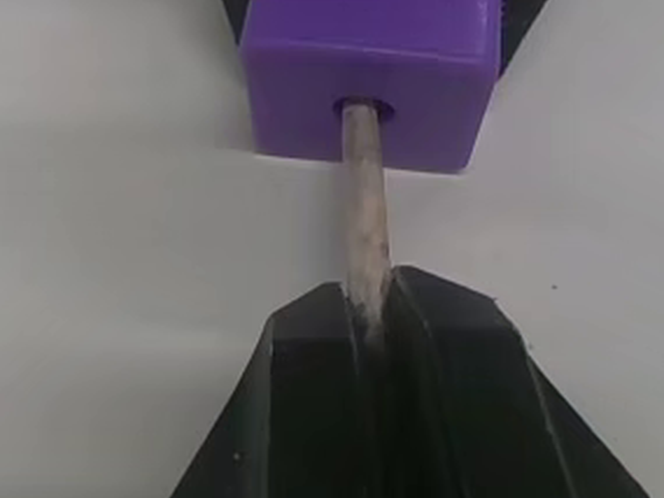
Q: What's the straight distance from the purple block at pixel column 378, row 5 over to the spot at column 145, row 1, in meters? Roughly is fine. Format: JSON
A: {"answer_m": 0.05}
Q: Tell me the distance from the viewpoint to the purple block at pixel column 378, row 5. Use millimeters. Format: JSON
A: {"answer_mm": 102}
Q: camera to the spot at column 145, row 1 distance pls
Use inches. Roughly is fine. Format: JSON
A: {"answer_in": 5}
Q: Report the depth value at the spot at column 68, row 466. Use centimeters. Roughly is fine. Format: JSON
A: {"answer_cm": 11}
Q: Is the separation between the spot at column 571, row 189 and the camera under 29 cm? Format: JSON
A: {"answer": true}
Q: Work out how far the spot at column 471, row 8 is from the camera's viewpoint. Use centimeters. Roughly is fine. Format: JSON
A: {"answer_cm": 10}
